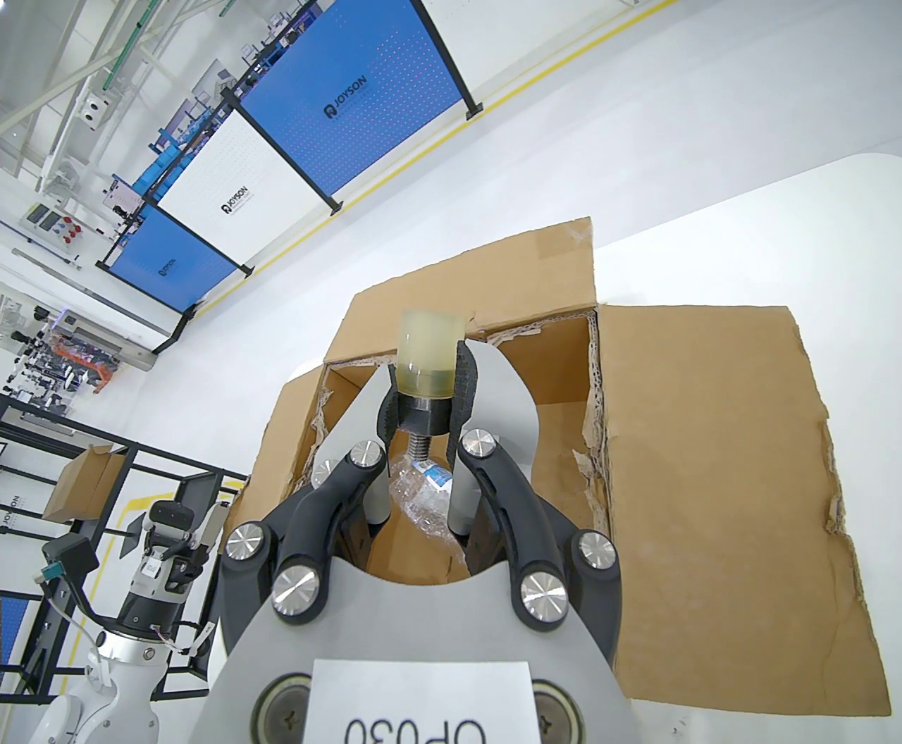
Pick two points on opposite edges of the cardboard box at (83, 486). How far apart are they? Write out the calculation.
Real span: about 22.8 cm
Edge pixels: (70, 518), (101, 446)
Apparent span = sqrt((101 - 70)^2 + (518 - 446)^2) = 78 px
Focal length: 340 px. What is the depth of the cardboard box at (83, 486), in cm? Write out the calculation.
Depth = focal length * real span / apparent span = 340 * 22.8 / 78 = 99.4 cm
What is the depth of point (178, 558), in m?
0.369
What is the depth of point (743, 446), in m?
0.176
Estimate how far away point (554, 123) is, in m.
1.866
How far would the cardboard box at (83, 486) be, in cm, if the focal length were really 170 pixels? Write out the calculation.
Depth = focal length * real span / apparent span = 170 * 22.8 / 78 = 49.7 cm
